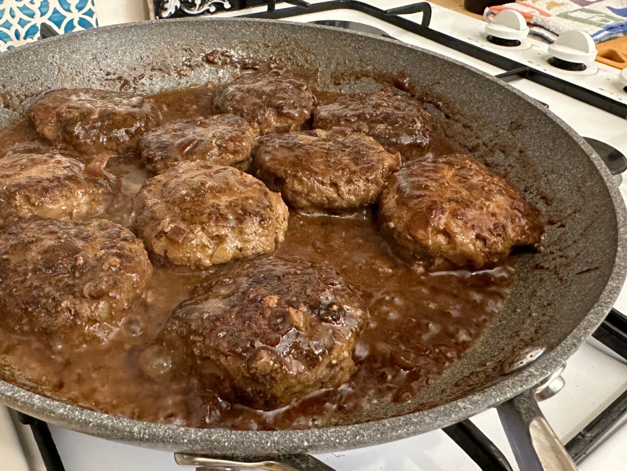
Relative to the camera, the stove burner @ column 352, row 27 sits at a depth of 57 cm.
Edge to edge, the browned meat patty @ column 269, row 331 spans 8 cm.
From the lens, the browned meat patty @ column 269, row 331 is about 31 cm away.
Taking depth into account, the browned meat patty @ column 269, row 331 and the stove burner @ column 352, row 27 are 32 cm apart.
